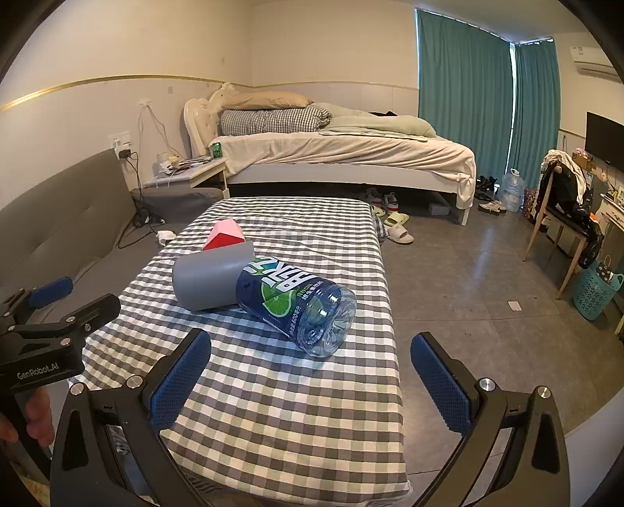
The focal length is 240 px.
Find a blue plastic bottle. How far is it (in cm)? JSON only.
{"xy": [311, 309], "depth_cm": 19.4}
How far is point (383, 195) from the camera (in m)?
1.807
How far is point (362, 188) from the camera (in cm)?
189.0
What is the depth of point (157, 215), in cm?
99.0
